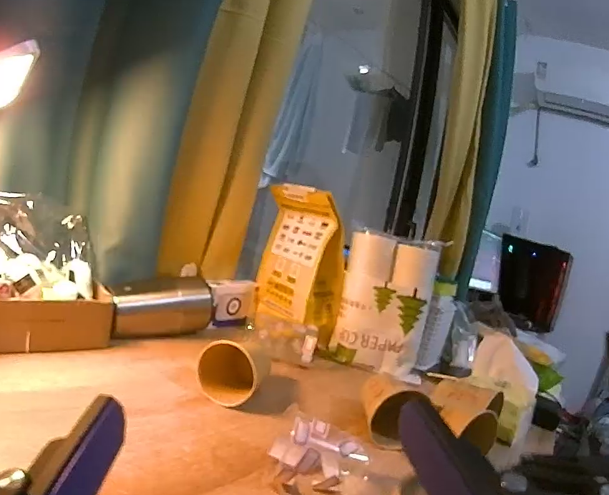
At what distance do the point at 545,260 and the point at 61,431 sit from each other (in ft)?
7.172

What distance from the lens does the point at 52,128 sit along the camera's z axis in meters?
0.429

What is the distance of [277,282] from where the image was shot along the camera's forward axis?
2.187ft

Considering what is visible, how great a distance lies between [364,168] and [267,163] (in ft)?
1.821

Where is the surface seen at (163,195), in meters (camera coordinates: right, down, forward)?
(-0.195, -0.077, 0.511)

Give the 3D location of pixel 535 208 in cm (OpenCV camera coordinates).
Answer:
(140.9, -27.9, 202.8)

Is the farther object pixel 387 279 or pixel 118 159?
pixel 387 279

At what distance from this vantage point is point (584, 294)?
5.814 feet

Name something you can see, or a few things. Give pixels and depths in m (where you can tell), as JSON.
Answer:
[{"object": "clear plastic packet", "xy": [317, 458]}, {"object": "cardboard box", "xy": [5, 314], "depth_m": 0.316}, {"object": "steel flask", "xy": [162, 305], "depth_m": 0.506}]

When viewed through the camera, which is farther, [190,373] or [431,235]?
[431,235]

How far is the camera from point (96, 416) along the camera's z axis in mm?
87

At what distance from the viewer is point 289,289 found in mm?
639

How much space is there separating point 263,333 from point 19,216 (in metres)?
0.378

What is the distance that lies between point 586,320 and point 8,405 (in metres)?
2.430

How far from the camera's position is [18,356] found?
0.333 metres

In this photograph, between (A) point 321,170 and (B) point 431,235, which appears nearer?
(B) point 431,235

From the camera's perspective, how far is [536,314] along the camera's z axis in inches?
69.27

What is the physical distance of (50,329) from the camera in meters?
0.366
